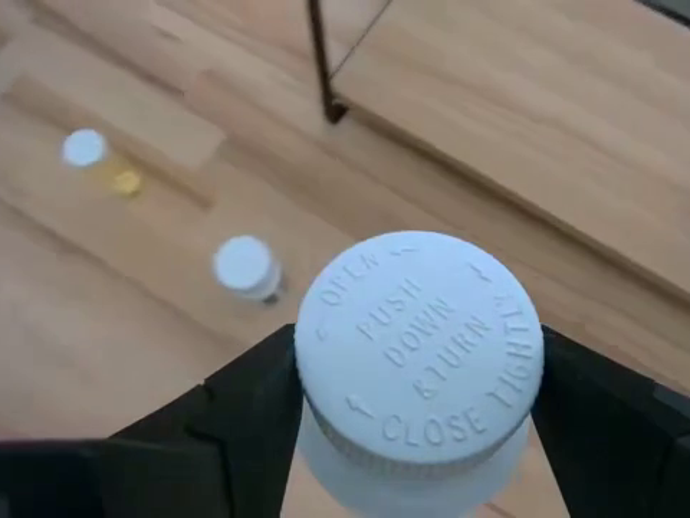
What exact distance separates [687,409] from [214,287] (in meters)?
0.321

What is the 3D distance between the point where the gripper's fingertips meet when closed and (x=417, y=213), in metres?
0.260

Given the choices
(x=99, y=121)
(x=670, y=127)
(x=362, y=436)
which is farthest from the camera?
(x=99, y=121)

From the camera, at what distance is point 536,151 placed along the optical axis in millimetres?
324

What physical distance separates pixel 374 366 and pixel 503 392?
0.025m

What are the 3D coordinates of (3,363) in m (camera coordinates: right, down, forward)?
(-0.240, 0.074, 0.340)

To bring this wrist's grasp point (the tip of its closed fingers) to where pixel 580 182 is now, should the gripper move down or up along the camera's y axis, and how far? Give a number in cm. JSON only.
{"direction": "up", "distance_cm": 7.3}

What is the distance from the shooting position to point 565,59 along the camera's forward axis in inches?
13.43

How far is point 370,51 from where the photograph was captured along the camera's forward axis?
0.348 meters

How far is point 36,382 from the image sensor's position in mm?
336

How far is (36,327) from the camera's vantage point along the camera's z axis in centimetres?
34.6

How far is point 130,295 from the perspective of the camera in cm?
35.0

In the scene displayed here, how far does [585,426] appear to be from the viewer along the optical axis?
0.248ft

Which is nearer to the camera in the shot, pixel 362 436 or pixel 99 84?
pixel 362 436

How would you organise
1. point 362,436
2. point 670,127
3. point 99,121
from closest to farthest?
point 362,436
point 670,127
point 99,121

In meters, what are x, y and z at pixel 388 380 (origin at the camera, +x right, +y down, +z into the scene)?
(0.008, 0.023, 0.089)

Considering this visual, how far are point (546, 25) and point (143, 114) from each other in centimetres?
32.7

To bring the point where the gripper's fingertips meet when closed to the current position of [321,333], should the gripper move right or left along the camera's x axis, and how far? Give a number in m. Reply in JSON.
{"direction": "left", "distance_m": 0.022}

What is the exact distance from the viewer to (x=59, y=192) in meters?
0.373

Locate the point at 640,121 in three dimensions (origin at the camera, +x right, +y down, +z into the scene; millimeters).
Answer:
(216, -100, 327)

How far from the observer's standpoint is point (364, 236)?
1.170 feet

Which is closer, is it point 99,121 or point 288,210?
point 288,210

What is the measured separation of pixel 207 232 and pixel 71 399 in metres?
0.148

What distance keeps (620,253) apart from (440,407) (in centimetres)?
27.8

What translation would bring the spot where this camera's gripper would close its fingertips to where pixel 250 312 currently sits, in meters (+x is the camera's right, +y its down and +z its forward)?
(-0.085, 0.020, 0.236)

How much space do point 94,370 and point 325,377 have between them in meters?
0.307

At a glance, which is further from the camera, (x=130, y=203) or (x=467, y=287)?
(x=130, y=203)
